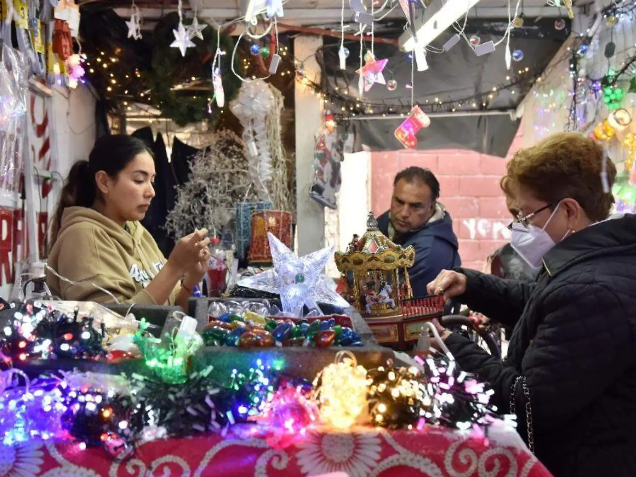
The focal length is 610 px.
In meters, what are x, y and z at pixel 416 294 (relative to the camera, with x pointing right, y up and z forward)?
(0.46, -0.27, 2.86)

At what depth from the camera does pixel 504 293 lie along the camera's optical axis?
1992mm

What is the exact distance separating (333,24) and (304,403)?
4067 mm

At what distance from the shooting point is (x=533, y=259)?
172cm

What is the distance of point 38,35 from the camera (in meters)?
2.65

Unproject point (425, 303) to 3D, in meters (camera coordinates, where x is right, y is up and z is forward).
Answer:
(0.31, -0.19, 1.79)

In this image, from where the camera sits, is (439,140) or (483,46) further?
(439,140)

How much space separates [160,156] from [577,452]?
384 cm

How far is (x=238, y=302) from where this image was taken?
175 centimetres

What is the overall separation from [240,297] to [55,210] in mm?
907

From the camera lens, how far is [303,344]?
1.21 meters

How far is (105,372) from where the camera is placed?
45.2 inches

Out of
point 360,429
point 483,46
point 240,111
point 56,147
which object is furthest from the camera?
point 240,111

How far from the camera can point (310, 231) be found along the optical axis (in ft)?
15.9

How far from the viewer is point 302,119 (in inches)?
189

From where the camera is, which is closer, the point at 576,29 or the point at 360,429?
the point at 360,429

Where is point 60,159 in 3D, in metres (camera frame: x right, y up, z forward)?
(-1.61, 0.50, 3.73)

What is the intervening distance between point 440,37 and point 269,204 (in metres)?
1.99

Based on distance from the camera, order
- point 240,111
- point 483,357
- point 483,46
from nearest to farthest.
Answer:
point 483,357 < point 483,46 < point 240,111

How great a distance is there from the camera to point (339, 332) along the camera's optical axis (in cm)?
124

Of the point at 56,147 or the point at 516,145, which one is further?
the point at 516,145

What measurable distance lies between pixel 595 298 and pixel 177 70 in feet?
11.2

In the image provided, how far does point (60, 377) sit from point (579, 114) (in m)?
4.30
